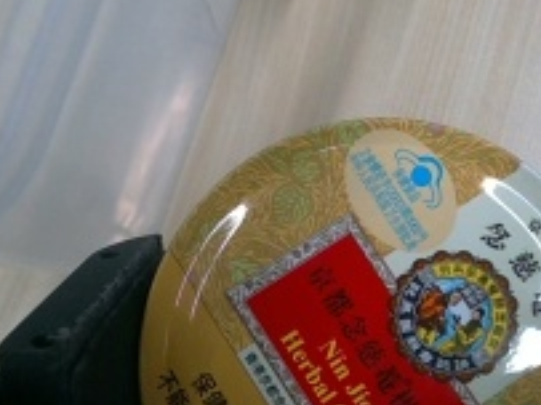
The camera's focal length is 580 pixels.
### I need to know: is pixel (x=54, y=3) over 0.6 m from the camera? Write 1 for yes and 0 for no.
0

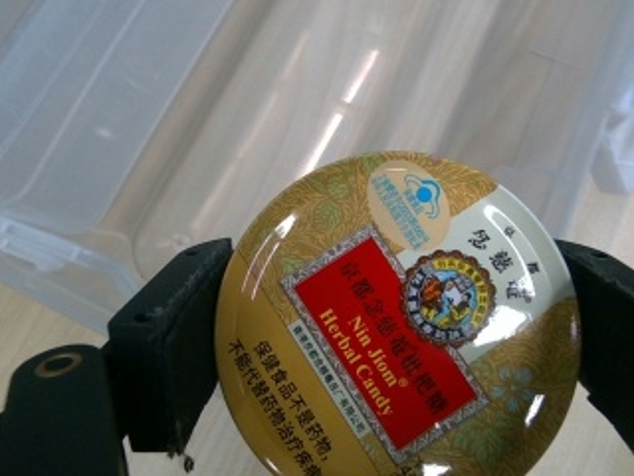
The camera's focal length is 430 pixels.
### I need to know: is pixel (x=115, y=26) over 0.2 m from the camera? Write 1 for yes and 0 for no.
1

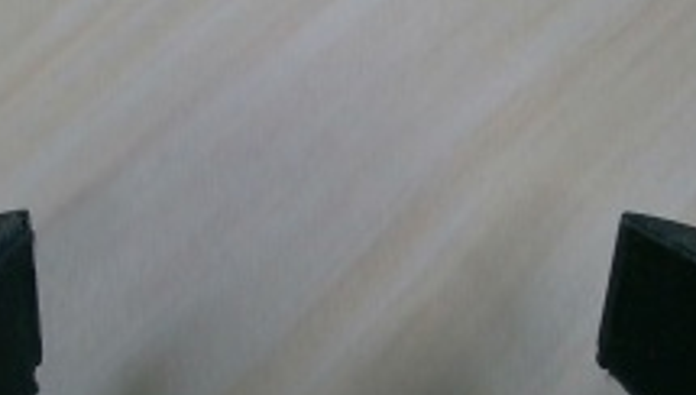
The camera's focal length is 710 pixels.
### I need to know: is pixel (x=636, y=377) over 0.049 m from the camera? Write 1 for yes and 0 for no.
1

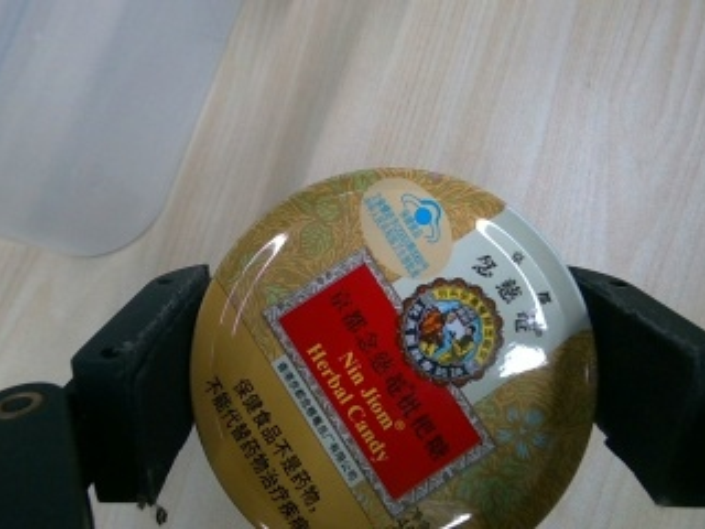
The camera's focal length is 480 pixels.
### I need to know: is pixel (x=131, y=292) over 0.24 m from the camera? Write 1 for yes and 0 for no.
0

